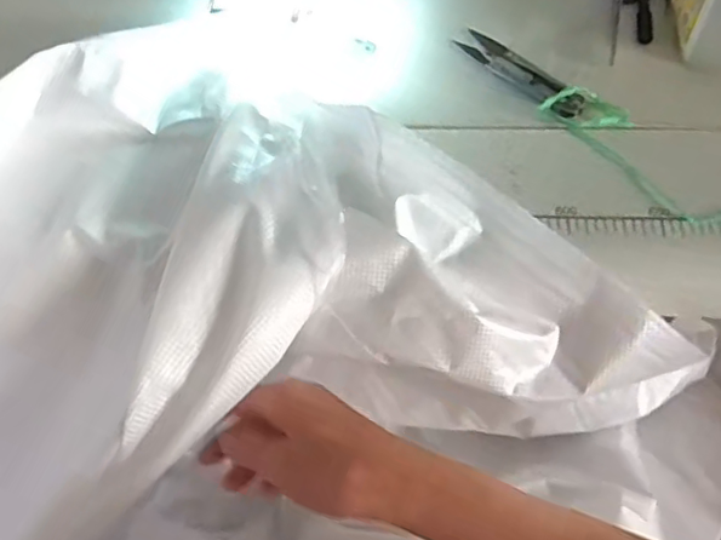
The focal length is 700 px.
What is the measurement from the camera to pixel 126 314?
0.396 m

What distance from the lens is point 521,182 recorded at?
1.312 feet

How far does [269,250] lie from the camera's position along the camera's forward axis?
1.187ft

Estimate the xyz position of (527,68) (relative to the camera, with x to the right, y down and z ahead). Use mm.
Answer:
(106, -128, 443)

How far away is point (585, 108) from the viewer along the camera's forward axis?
0.419m

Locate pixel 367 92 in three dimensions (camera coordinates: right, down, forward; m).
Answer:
(0.005, -0.113, 0.442)

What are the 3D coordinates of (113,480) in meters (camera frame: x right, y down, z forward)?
(-0.129, 0.110, 0.363)

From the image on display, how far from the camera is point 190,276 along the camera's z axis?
363mm

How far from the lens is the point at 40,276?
15.77 inches

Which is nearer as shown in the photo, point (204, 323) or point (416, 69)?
point (204, 323)

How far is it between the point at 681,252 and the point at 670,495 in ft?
0.892

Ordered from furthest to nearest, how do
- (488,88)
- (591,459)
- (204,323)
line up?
1. (591,459)
2. (488,88)
3. (204,323)

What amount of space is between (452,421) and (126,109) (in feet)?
0.926

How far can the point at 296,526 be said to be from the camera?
458mm

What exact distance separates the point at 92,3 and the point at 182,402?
1.643 feet

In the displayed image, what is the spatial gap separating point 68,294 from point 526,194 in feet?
0.885

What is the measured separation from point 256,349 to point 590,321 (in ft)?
0.591

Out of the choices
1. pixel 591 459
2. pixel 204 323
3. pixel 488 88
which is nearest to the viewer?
pixel 204 323

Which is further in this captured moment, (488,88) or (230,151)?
(488,88)

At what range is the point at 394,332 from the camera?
37.8cm

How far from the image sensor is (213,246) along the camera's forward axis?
14.45 inches

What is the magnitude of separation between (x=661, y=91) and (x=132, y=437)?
0.366m
